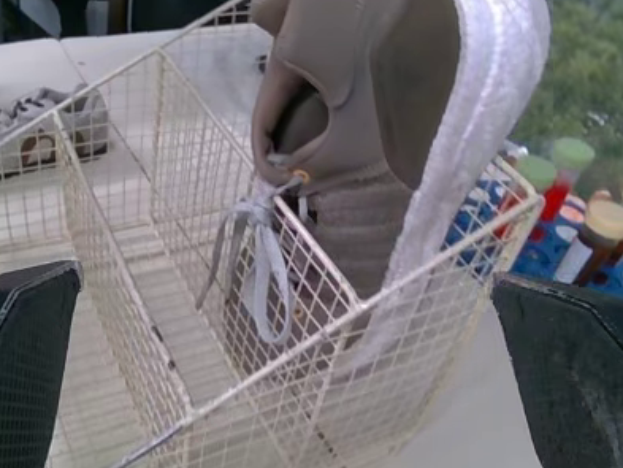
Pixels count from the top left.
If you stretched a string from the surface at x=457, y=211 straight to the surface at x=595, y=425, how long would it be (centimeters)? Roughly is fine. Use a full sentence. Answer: The distance from the surface at x=457, y=211 to the surface at x=595, y=425 is 24 centimeters.
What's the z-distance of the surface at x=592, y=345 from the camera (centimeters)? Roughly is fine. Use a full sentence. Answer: The camera sees the surface at x=592, y=345 at a depth of 8 centimeters.
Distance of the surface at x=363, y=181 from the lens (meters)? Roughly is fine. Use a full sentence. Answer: Seen from the camera, the surface at x=363, y=181 lies at a depth of 0.28 meters.
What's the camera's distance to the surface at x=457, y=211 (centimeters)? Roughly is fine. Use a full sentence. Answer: From the viewpoint of this photo, the surface at x=457, y=211 is 31 centimeters away.
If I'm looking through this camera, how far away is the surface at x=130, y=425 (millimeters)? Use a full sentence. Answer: The distance from the camera to the surface at x=130, y=425 is 382 millimeters.
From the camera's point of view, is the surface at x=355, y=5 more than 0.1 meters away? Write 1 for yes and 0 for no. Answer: 1
